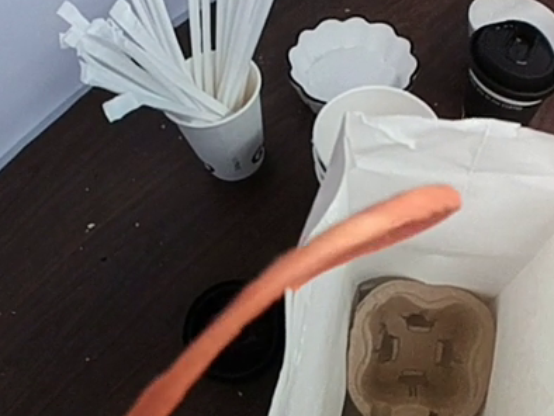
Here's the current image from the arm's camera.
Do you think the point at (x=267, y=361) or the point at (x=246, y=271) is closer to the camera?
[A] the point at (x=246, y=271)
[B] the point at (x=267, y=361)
[B]
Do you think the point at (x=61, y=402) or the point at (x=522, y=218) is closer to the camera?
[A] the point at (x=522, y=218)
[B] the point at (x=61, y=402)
[A]
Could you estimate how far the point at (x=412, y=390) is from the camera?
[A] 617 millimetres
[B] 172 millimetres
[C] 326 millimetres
[C]
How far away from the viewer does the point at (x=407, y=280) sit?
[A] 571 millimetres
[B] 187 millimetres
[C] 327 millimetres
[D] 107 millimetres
[C]
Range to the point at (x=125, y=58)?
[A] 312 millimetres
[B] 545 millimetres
[A]
